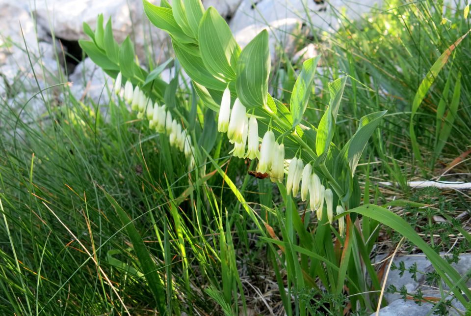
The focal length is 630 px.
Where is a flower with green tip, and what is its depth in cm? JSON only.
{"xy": [224, 111], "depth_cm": 31.7}
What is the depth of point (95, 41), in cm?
50.5
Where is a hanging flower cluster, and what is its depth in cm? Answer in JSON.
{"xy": [273, 158], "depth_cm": 31.7}
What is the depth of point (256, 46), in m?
0.289
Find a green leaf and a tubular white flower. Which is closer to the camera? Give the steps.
Green leaf: at (141, 254), depth ~ 35.4 cm
Tubular white flower: at (236, 122), depth ~ 31.5 cm
Depths: 31.5 < 35.4
Closer: tubular white flower
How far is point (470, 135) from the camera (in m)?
0.432
